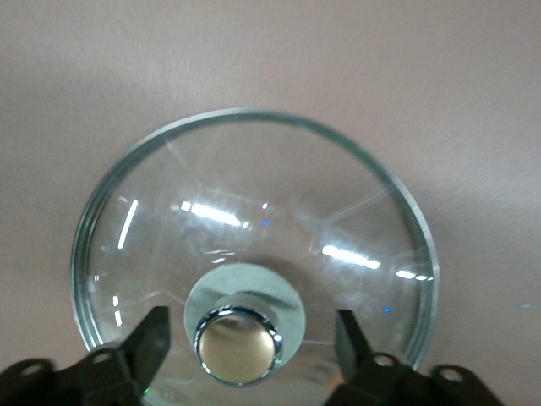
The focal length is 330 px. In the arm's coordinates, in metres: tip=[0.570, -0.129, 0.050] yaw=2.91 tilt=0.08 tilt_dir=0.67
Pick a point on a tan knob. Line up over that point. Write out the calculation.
Tan knob: at (239, 342)
Going straight down, the gripper lands at: (252, 330)
Offset right in the image ≈ -0.005 m
Offset up in the image ≈ -0.001 m
Image right, in the arm's axes = (cos(yaw), sin(yaw)) = (cos(2.91), sin(2.91)) = (-0.973, 0.230)
Image up, in the arm's axes = (-sin(yaw), cos(yaw)) = (-0.230, -0.973)
Move = offset right * image right + offset up * image up = -0.005 * (-0.973, 0.230) + (-0.001) * (-0.230, -0.973) = (0.005, 0.000) m
New position = tip + move = (0.570, -0.129) + (0.005, 0.000) = (0.575, -0.129) m
Distance to move = sqrt(0.005^2 + 0.000^2) = 0.005 m
Lined up before the move (within 0.02 m)? 0.005 < 0.02, so yes
